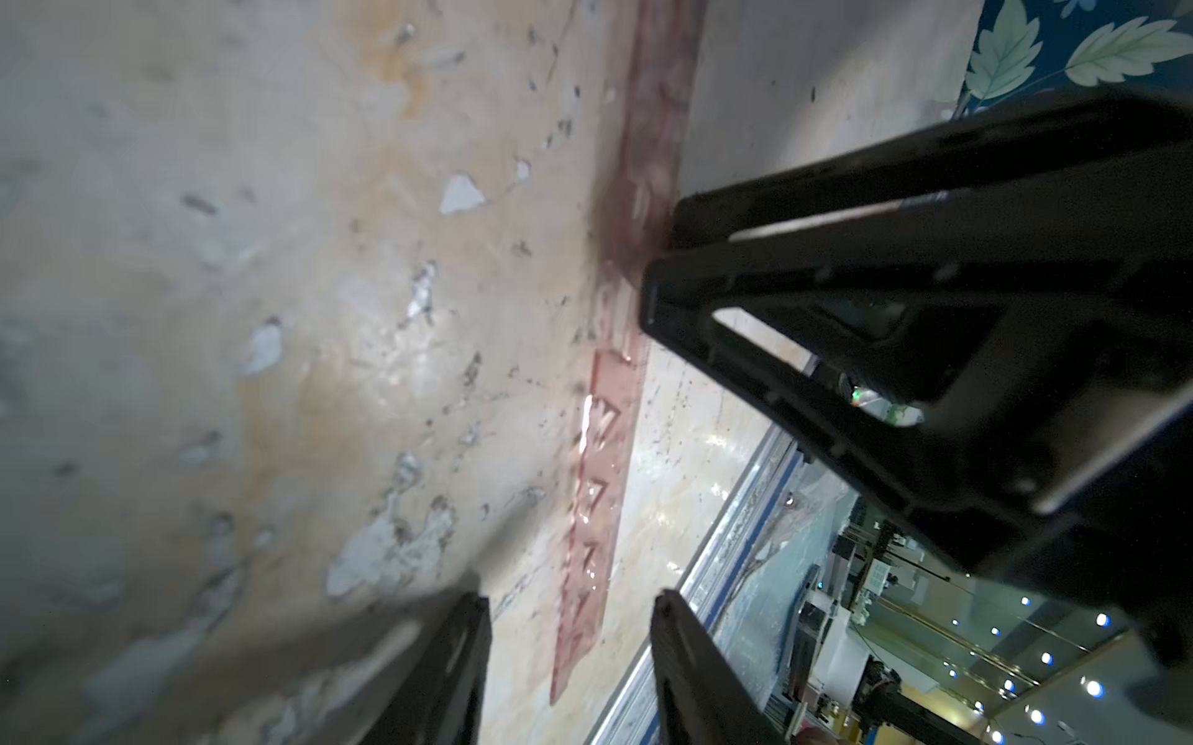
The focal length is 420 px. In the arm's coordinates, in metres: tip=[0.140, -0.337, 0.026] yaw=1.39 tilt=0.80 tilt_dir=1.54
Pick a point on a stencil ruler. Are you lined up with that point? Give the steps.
Stencil ruler: pixel (598, 465)
Going straight down, the gripper lands at: (527, 566)
Gap right in the image ≈ 0.025 m
Gap up in the image ≈ 0.017 m
Image right, in the arm's axes = (cos(yaw), sin(yaw)) = (cos(1.39), sin(1.39)) = (0.180, 0.984)
Image up, in the arm's axes = (-sin(yaw), cos(yaw)) = (-0.984, 0.180)
Move = gap right × image right + gap up × image up = 0.025 × (0.180, 0.984) + 0.017 × (-0.984, 0.180) = (-0.012, 0.028) m
Goal = tip + move = (0.140, -0.337) + (-0.012, 0.028) = (0.128, -0.309) m
Distance to move = √((-0.012)² + 0.028²) = 0.030 m
Lined up (within 0.02 m)? 0.030 ≥ 0.02, so no
